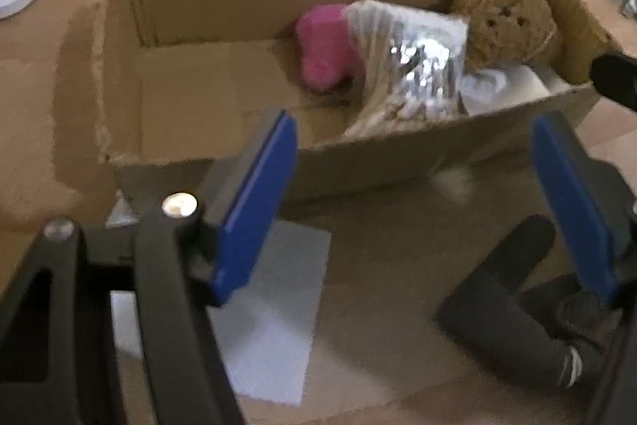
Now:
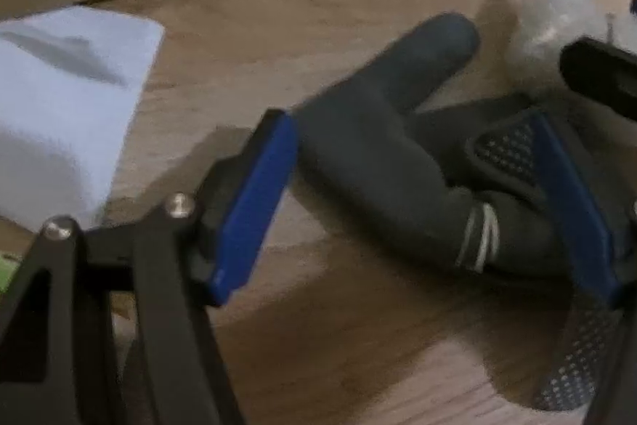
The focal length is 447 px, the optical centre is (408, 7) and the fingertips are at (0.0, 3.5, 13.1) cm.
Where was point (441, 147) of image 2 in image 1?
[541, 314]
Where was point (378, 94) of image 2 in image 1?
[494, 280]
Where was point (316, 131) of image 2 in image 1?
[458, 312]
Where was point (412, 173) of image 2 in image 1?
[527, 333]
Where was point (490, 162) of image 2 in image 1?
[570, 320]
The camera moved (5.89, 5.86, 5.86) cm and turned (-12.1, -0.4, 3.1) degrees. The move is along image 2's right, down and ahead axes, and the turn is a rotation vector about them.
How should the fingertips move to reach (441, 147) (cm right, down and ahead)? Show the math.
In image 1: (541, 314)
Lens distortion: too large to triangulate
Estimated depth ≈ 13.0 cm
Right of the camera = (x - centre x) * depth / focal length = (441 - 408) * 13.0 / 447 = 1.0 cm
Down from the camera = (y - centre y) * depth / focal length = (147 - 7) * 13.0 / 447 = 4.1 cm
Offset = (right, down, depth) - fingertips = (1.0, 4.1, 13.0) - (0.0, 3.5, 13.1) = (1.0, 0.6, -0.1) cm
If I closed now, would that point be between the fingertips? yes
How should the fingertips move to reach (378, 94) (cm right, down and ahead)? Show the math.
In image 1: (494, 280)
Lens distortion: too large to triangulate
Estimated depth ≈ 14.3 cm
Right of the camera = (x - centre x) * depth / focal length = (378 - 408) * 14.3 / 447 = -1.0 cm
Down from the camera = (y - centre y) * depth / focal length = (94 - 7) * 14.3 / 447 = 2.8 cm
Offset = (right, down, depth) - fingertips = (-1.0, 2.8, 14.3) - (0.0, 3.5, 13.1) = (-1.0, -0.7, 1.2) cm
If I closed now, would that point be between the fingertips? maybe
